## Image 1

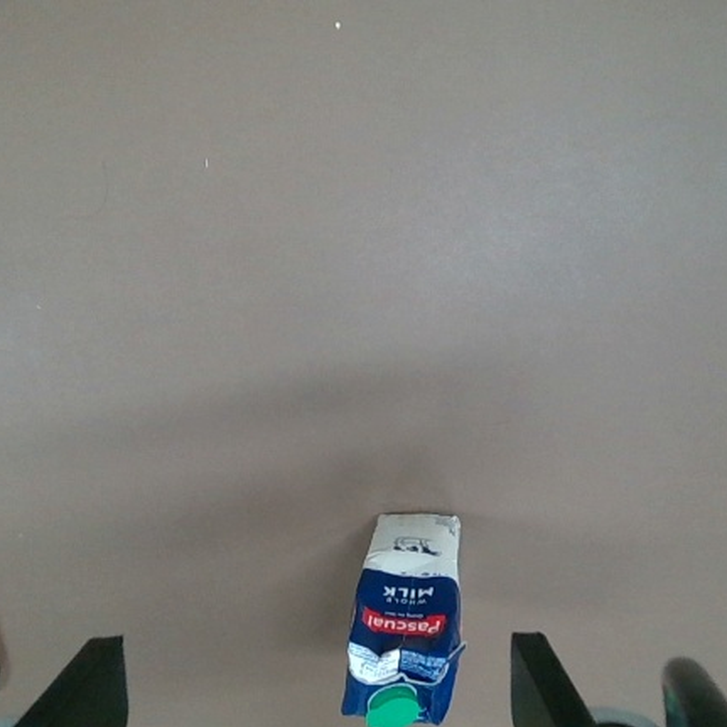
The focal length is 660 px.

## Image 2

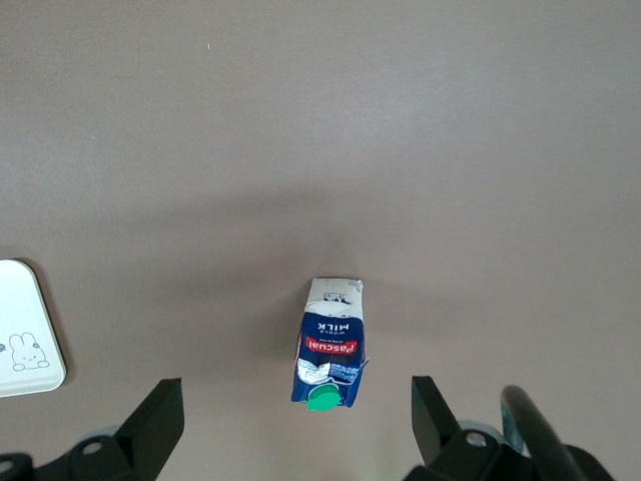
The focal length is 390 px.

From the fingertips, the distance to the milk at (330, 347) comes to 26.1 centimetres.
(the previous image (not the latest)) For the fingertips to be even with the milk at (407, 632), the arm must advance 25.2 centimetres.
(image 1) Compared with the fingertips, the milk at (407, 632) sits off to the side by 4.3 centimetres to the right.
